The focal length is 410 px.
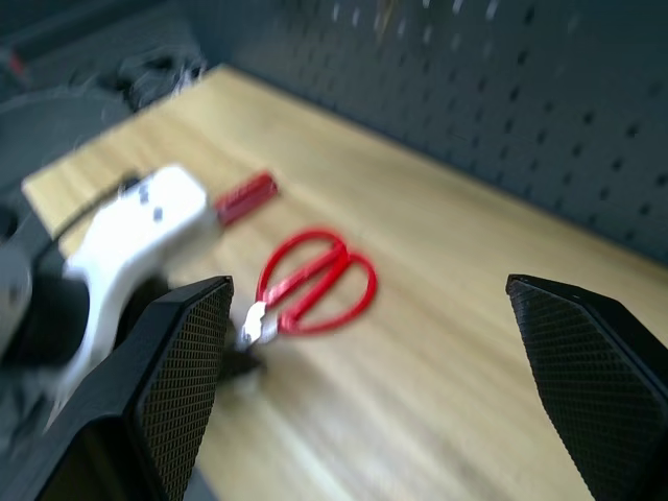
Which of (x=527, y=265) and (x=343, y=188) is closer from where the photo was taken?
(x=527, y=265)

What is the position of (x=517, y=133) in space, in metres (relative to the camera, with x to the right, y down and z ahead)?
(0.148, -0.091, 0.320)

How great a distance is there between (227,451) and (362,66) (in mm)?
352

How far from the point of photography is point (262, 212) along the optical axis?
15.58 inches

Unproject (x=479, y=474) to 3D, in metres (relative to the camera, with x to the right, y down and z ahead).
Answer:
(0.087, 0.128, 0.234)

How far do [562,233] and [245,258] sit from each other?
258 mm

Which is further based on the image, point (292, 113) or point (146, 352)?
point (292, 113)

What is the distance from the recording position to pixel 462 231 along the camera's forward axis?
33.5cm

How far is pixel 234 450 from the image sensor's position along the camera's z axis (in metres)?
0.266

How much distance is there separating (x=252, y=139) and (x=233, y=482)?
1.134ft

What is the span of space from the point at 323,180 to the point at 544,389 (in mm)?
335

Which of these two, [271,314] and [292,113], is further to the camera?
[292,113]

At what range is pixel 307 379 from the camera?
28.8 centimetres

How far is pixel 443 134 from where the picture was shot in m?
0.382

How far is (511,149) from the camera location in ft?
1.100

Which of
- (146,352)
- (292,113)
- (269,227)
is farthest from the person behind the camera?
(292,113)

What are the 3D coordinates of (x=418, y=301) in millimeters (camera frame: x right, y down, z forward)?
(67, 38, 309)

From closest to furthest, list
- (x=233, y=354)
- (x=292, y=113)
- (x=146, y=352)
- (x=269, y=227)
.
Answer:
(x=146, y=352) → (x=233, y=354) → (x=269, y=227) → (x=292, y=113)

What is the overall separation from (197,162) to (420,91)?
25.1cm

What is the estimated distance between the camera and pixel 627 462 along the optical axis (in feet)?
0.209

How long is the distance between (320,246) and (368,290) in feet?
0.213

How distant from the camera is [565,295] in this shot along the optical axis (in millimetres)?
81

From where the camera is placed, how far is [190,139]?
1.622 ft
